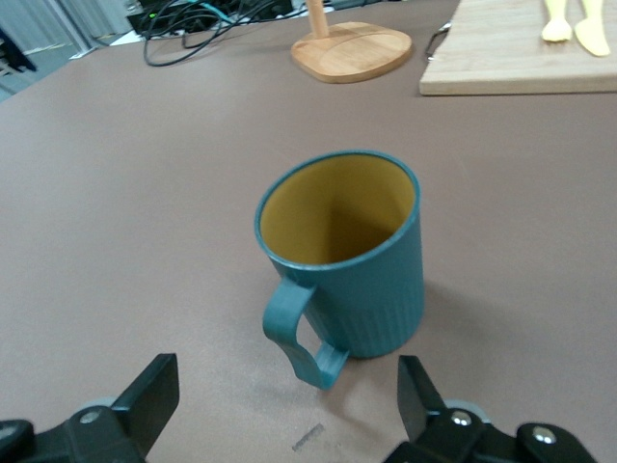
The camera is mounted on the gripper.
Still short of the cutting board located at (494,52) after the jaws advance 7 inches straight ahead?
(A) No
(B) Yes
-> (B)
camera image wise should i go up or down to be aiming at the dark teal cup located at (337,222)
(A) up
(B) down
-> (A)
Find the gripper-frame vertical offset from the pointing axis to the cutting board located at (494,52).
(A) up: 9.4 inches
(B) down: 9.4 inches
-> (A)
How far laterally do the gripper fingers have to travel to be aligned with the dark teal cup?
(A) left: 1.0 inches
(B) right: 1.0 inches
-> (B)
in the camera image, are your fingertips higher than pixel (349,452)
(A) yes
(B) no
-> (A)
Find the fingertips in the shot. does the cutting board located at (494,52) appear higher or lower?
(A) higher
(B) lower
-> (A)
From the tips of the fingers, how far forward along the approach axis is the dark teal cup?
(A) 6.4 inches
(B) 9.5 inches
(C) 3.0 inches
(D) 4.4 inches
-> (C)
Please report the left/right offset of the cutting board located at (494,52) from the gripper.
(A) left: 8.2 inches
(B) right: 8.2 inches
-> (B)
